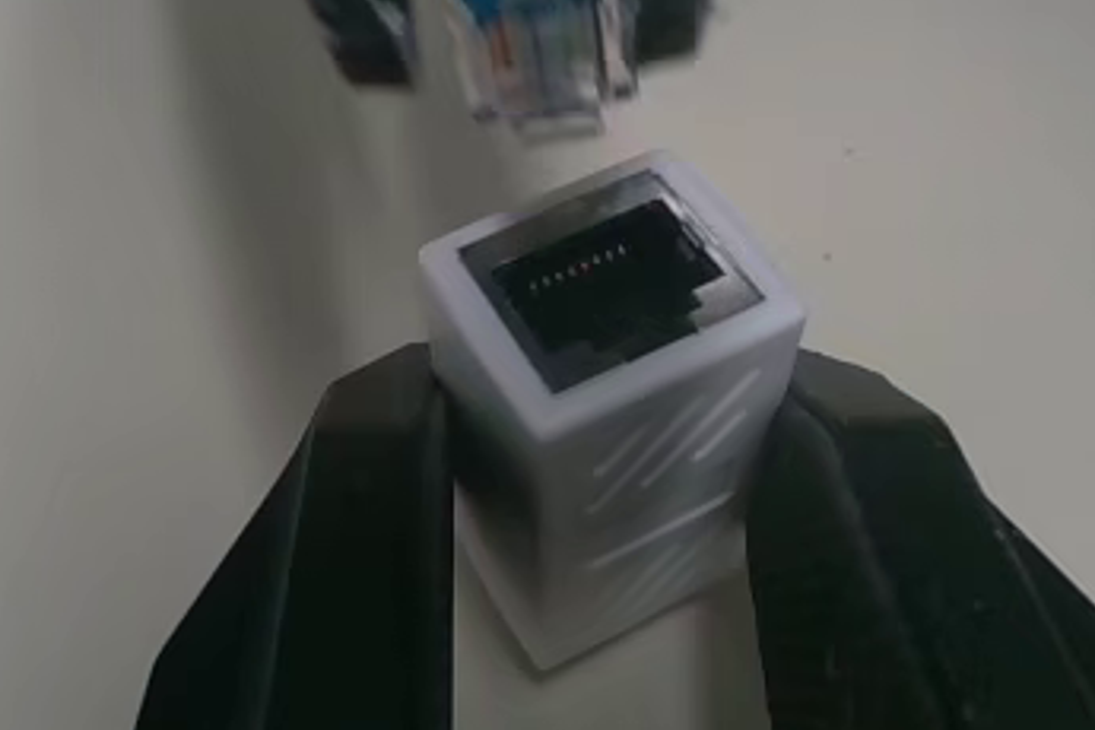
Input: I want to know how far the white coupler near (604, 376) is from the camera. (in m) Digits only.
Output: 0.077
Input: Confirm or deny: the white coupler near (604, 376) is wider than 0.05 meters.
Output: no
